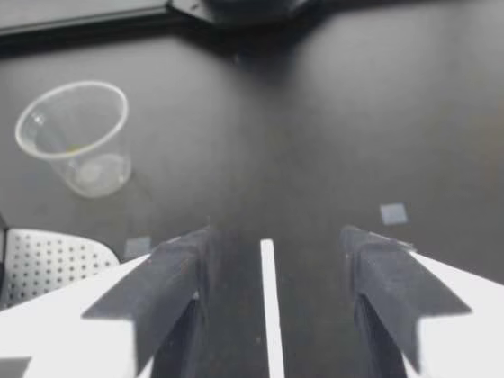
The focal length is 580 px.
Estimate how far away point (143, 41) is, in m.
0.643
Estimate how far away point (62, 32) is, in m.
0.658
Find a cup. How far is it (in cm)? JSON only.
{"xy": [70, 128], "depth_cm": 50.9}
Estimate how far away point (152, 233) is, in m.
0.473
